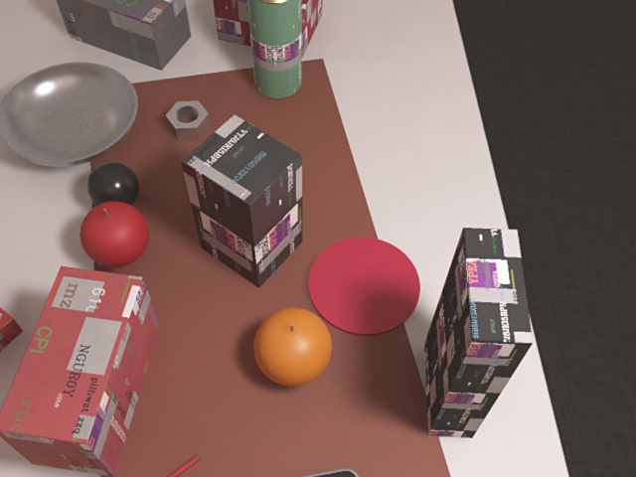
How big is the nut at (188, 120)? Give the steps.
Real size ≈ 4.3 cm
Opposite edges: (167, 122), (209, 120)
Size in pixels = sqrt((209 - 167)^2 + (122 - 120)^2) = 42 px
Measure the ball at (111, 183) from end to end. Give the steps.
Real size ≈ 4.6 cm
Opposite edges: (87, 183), (138, 183)
Size in pixels = 138 - 87 = 51 px
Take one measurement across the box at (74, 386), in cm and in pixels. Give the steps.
Real size ≈ 15.3 cm
Opposite edges: (50, 466), (109, 272)
Size in pixels = sqrt((109 - 50)^2 + (466 - 272)^2) = 203 px
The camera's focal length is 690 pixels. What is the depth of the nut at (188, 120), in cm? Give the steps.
Distance from the camera = focal length * real size / size in pixels = 690 * 4.3 / 42 = 70.6 cm
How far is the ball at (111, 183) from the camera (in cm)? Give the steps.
Distance from the camera = focal length * real size / size in pixels = 690 * 4.6 / 51 = 62.2 cm
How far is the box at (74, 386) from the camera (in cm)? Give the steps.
Distance from the camera = focal length * real size / size in pixels = 690 * 15.3 / 203 = 52.0 cm
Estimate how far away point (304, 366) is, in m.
0.54
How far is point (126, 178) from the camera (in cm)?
65.0
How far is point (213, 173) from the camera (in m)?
0.54
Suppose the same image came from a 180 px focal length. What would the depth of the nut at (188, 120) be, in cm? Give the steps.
Distance from the camera = focal length * real size / size in pixels = 180 * 4.3 / 42 = 18.4 cm
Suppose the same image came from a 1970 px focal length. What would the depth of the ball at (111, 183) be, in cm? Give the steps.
Distance from the camera = focal length * real size / size in pixels = 1970 * 4.6 / 51 = 177.7 cm
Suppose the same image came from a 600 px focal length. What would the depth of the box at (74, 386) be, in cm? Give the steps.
Distance from the camera = focal length * real size / size in pixels = 600 * 15.3 / 203 = 45.2 cm
